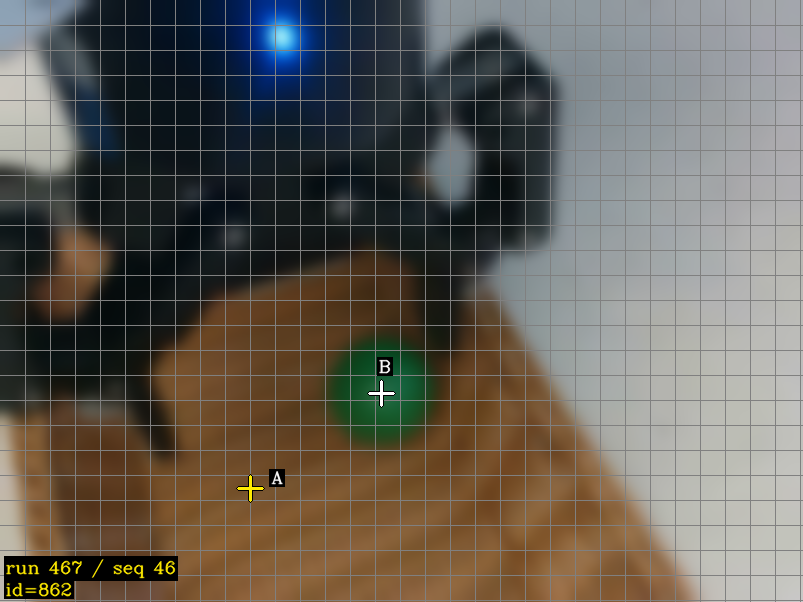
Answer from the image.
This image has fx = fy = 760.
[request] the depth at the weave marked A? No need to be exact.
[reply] 13 in
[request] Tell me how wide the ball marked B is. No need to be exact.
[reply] 2 in
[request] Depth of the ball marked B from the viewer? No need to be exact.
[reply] 12 in
